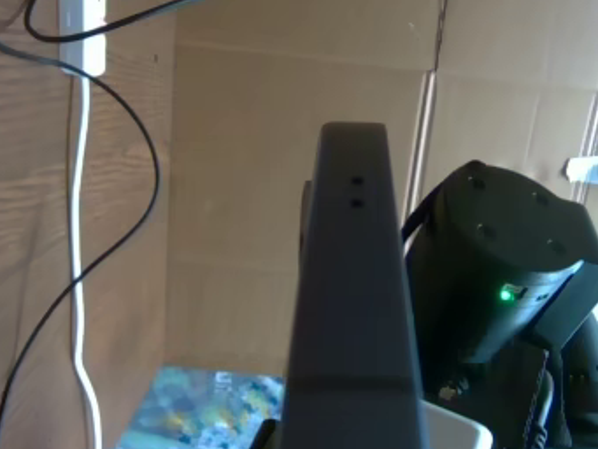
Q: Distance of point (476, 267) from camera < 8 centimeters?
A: no
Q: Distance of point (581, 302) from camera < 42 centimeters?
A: yes
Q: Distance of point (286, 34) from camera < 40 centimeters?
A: no
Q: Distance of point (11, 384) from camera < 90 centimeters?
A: yes
